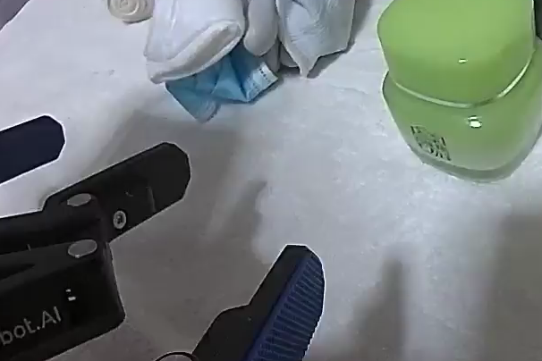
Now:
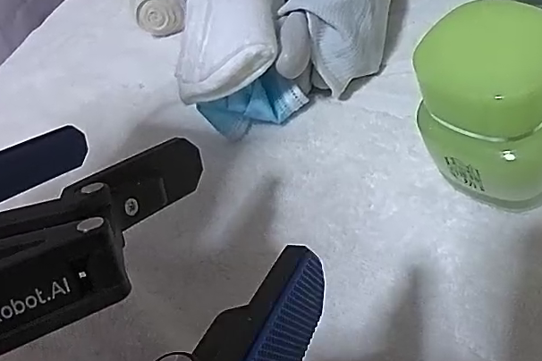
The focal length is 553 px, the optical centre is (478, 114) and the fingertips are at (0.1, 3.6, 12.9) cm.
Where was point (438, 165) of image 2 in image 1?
[405, 137]
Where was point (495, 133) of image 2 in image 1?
[461, 99]
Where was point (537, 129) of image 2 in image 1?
[502, 94]
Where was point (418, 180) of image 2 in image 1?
[385, 154]
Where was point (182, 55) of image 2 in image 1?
[150, 35]
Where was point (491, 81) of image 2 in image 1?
[455, 47]
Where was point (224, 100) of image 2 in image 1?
[193, 78]
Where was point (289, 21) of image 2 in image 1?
out of view
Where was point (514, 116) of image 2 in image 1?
[479, 81]
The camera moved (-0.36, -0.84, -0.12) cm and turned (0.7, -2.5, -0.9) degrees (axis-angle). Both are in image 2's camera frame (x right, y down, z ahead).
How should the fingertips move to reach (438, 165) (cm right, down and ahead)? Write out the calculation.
In image 1: (405, 137)
Lens distortion: small
With the camera's turn undone = (405, 137) rotated by (-0.7, 2.5, 0.9) degrees = (429, 143)
Shift in y = 143 - 165 = -22 px
Pixels from centre = 143 - 114 = 29 px
Depth = (focal length * move down - pixels from centre * move ahead) / shift = (553 * (-0.84) - 29 * (-0.12)) / (-22) = (-464.52 - (-3.48)) / (-22) = -461.04 / (-22) = 21.0 cm
Right of the camera = (x - centre x) * depth / focal length = (438 - 478) * 21.0 / 553 = -1.5 cm
Down from the camera = (y - centre y) * depth / focal length = (165 - 114) * 21.0 / 553 = 1.9 cm
Offset = (right, down, depth) - fingertips = (-1.5, 1.9, 21.0) - (0.1, 3.6, 12.9) = (-1.6, -1.7, 8.1) cm
If I closed now, would that point be between the fingertips? no
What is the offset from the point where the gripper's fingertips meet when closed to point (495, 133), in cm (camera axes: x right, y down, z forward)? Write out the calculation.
In image 1: (461, 99)
Lens distortion: small
With the camera's turn undone = (461, 99) rotated by (-0.7, 2.5, 0.9) degrees = (485, 106)
Shift in y = 106 - 133 = -27 px
Pixels from centre = 106 - 114 = -8 px
Depth = (focal length * move down - pixels from centre * move ahead) / shift = (553 * (-0.84) - (-8) * (-0.12)) / (-27) = (-464.52 - 0.96) / (-27) = -465.48 / (-27) = 17.2 cm
Right of the camera = (x - centre x) * depth / focal length = (495 - 478) * 17.2 / 553 = 0.5 cm
Down from the camera = (y - centre y) * depth / focal length = (133 - 114) * 17.2 / 553 = 0.6 cm
Offset = (right, down, depth) - fingertips = (0.5, 0.6, 17.2) - (0.1, 3.6, 12.9) = (0.4, -3.0, 4.3) cm
If I closed now, would that point be between the fingertips? no
